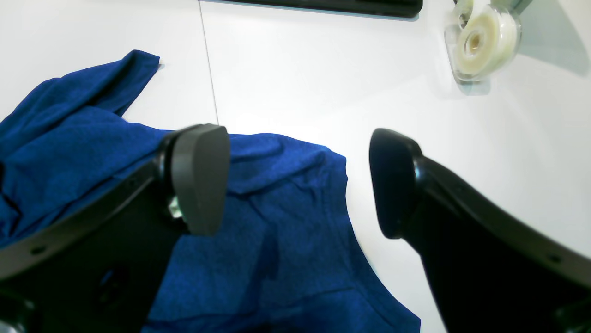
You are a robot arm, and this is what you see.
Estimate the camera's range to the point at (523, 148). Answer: 28.5 cm
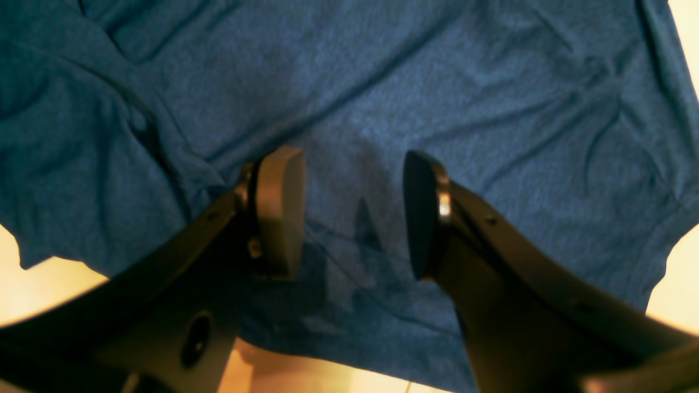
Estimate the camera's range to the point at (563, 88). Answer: 19.6 cm
